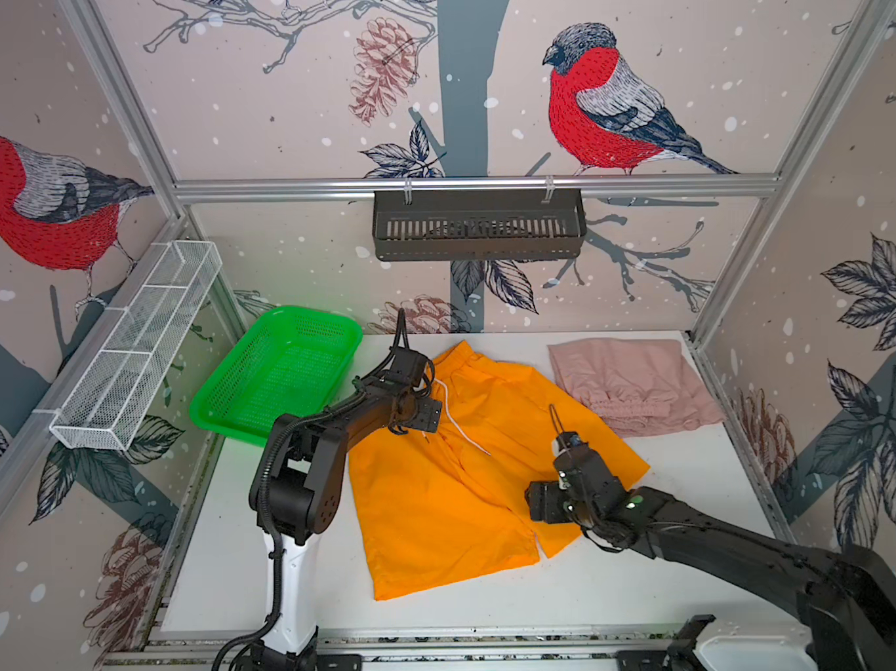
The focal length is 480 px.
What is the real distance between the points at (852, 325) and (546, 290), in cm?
58.9
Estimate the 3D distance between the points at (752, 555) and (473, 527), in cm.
50.5
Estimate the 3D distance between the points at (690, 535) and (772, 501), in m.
0.593
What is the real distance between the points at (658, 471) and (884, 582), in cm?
55.2
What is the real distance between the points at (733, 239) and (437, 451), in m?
0.805
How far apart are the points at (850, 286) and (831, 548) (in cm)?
45.5
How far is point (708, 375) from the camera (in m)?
1.207
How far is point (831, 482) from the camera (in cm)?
83.2
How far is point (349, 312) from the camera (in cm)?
121.0
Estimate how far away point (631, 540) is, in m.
0.606
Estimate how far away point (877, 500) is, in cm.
74.0
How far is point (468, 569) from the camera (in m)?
0.854
